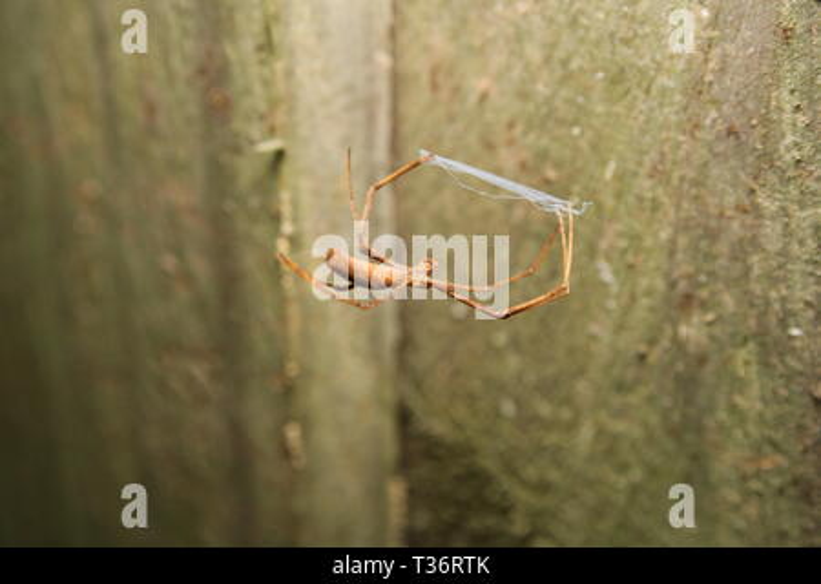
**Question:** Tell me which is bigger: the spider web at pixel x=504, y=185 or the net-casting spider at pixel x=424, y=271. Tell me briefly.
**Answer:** That would be the net-casting spider.

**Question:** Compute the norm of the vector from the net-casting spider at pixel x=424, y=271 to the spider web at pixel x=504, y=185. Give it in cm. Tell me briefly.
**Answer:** About 2.7 centimeters, straight-line.

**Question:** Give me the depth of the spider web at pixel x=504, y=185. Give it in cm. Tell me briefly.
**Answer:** Looks like 26.1 centimeters.

